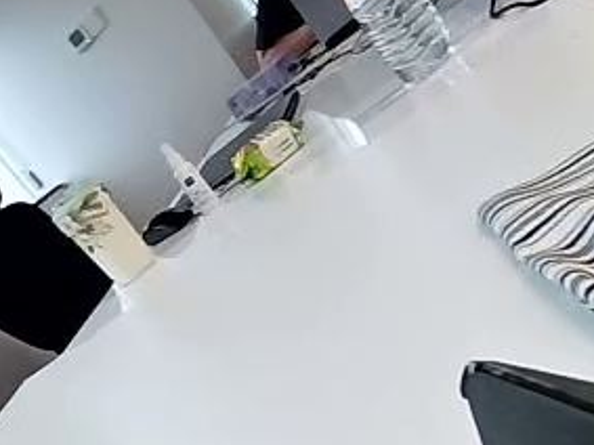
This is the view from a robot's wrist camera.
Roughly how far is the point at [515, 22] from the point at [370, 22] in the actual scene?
Approx. 14.5 cm
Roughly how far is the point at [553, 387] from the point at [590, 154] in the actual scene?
Approx. 32.2 cm
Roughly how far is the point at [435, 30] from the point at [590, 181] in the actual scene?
Approx. 46.0 cm
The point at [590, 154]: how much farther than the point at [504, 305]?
Approx. 7.6 cm
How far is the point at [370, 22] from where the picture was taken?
Approx. 76.8 cm
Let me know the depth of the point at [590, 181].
Approx. 34.7 cm
